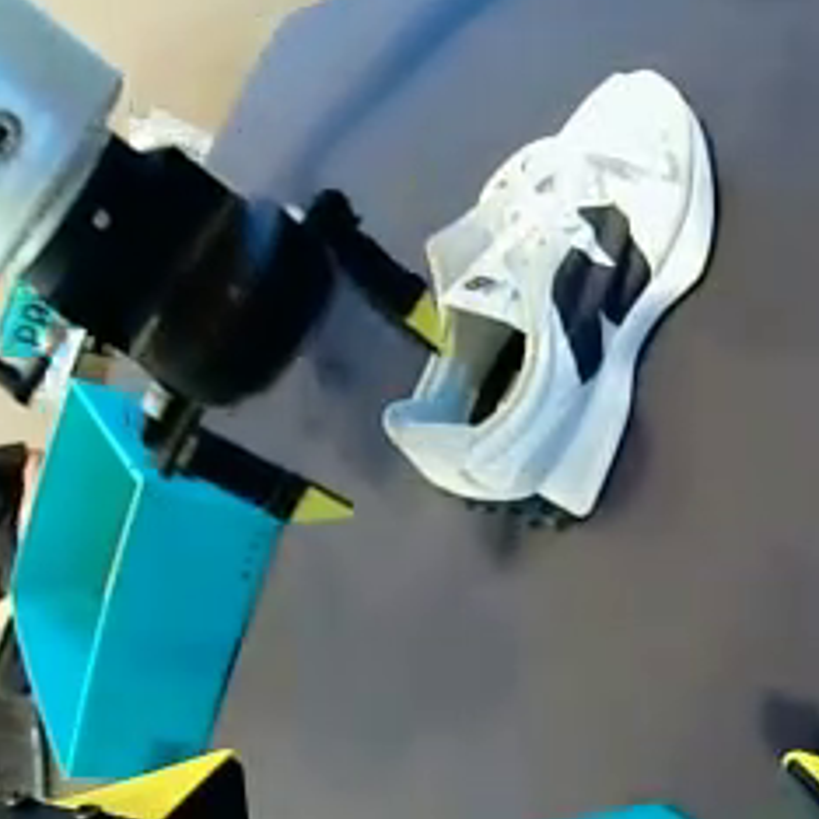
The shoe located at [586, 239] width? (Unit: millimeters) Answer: It's about 131 mm across.
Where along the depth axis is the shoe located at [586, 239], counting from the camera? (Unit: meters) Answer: 0.372 m.
